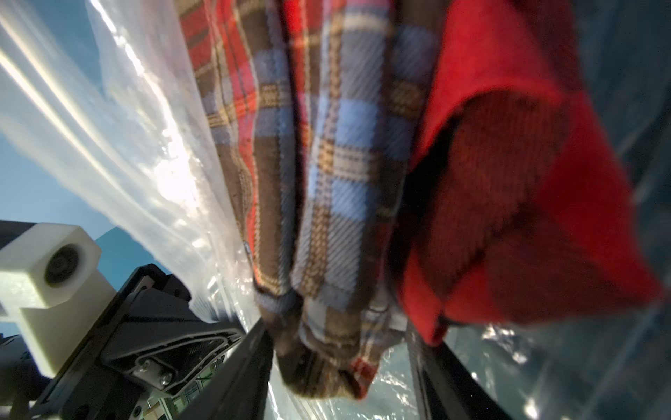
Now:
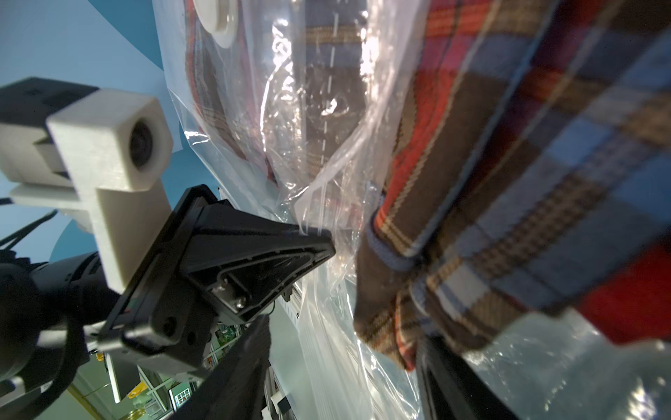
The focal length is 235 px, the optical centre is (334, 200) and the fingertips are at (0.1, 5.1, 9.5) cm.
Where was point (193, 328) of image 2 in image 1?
[113, 409]
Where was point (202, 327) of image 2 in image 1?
[124, 406]
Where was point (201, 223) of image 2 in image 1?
[130, 310]
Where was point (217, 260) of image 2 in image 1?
[134, 349]
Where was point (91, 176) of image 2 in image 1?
[14, 300]
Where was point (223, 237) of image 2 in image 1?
[146, 324]
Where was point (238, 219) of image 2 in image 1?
[163, 305]
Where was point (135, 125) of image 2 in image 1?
[53, 255]
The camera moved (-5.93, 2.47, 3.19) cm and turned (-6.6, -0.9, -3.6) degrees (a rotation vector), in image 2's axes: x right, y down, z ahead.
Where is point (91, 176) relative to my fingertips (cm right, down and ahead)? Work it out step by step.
In image 1: (14, 300)
Lens distortion: small, but non-square pixels can throw off triangulation
Depth by eye ≈ 8.7 cm
Right of the camera = (x - centre x) × depth / focal length = (91 - 334) × 8.7 / 235 = -9.0 cm
Down from the camera = (y - centre y) × depth / focal length = (176 - 200) × 8.7 / 235 = -0.9 cm
From the fingertips = (right, down, depth) - fingertips = (-9.0, -0.9, 8.7) - (0.1, 5.1, 9.5) = (-9.1, -6.0, -0.8) cm
Is that point where the fingertips would close? no
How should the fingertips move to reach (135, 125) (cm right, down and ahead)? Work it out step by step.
In image 1: (53, 255)
Lens distortion: small, but non-square pixels can throw off triangulation
Depth by eye ≈ 9.0 cm
Right of the camera ≈ -7.6 cm
Down from the camera ≈ -2.7 cm
From the fingertips = (right, down, depth) - fingertips = (-7.6, -2.7, 9.0) - (0.1, 5.1, 9.5) = (-7.7, -7.8, -0.5) cm
Is that point where the fingertips would close? no
